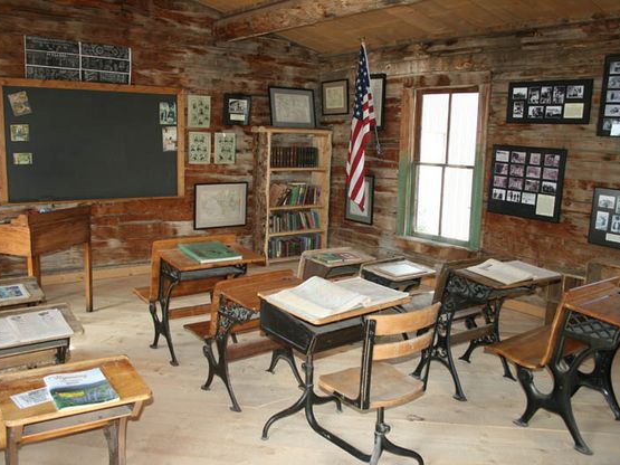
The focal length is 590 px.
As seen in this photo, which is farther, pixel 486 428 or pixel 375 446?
pixel 486 428

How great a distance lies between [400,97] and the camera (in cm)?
642

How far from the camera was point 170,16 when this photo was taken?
6.37 m

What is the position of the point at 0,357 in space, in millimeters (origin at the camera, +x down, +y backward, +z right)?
(621, -2970, -1543)

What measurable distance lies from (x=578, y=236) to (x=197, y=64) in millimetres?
4311

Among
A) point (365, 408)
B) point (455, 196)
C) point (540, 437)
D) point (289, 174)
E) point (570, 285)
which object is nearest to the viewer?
point (365, 408)

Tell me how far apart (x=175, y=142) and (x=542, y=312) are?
4.17m

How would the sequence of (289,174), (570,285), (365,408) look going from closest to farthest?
1. (365,408)
2. (570,285)
3. (289,174)

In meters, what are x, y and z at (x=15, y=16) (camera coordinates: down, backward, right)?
(-2.02, -5.57, -2.76)

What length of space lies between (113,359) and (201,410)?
1.04 metres

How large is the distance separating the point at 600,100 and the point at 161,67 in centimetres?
431

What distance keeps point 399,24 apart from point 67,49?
128 inches

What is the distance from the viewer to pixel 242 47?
271 inches

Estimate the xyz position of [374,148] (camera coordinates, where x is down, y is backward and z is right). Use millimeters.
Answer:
(-972, -6821, 747)

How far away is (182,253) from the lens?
4016mm

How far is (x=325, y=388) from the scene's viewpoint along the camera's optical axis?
2765mm

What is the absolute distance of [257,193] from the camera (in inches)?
278

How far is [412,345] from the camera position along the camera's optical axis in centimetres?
263

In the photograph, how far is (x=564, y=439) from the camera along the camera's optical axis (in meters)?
3.22

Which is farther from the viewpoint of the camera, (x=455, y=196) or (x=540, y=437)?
(x=455, y=196)

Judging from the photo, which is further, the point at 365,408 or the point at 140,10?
the point at 140,10

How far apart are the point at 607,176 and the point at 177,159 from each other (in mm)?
4327

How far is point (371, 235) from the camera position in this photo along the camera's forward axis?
697 cm
